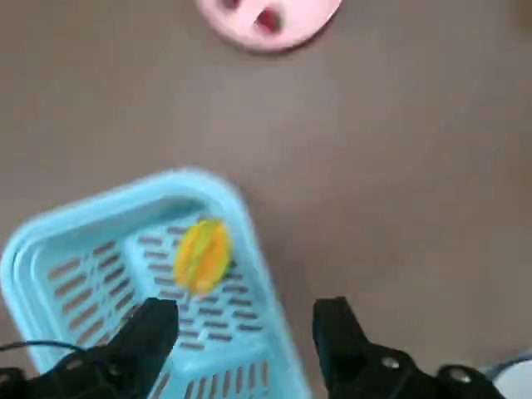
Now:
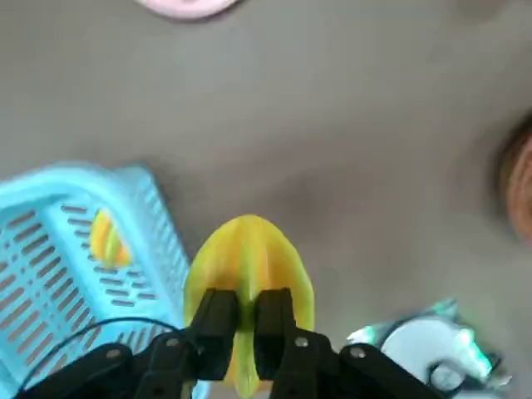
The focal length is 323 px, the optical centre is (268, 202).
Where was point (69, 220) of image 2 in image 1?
[145, 253]
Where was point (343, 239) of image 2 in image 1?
[427, 266]
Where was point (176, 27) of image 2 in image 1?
[258, 62]
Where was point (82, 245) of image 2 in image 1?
[155, 279]
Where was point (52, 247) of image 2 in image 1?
[127, 280]
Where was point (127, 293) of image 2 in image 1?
[196, 334]
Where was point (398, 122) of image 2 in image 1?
[475, 139]
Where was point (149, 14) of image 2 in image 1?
[234, 52]
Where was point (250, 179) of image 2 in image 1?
[328, 204]
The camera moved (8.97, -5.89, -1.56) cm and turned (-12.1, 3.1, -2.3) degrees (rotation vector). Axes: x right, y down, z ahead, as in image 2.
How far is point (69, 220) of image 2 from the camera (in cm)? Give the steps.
Same point in image 1: (145, 253)
Lens distortion: small
Corrected for the turn = (145, 253) rotated by (12.1, -3.1, 2.3) degrees = (125, 179)
Disparity in x = 125 − 69 = 56 px
Pixels from centre = 125 − 268 = -143 px
Depth = (focal length × move right − pixels from centre × move ahead) / disparity = (323 × 8.97 − (-143) × (-1.56)) / 56 = (2897.31 − 223.08) / 56 = 2674.23 / 56 = 47.8 cm
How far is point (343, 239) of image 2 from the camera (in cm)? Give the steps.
Same point in image 1: (427, 266)
Lens distortion: small
Corrected for the turn = (427, 266) rotated by (12.1, -3.1, 2.3) degrees = (402, 202)
Disparity in x = 402 − 343 = 59 px
Pixels from centre = 402 − 268 = 134 px
Depth = (focal length × move right − pixels from centre × move ahead) / disparity = (323 × 8.97 − 134 × (-1.56)) / 59 = (2897.31 − (-209.04)) / 59 = 3106.35 / 59 = 52.6 cm
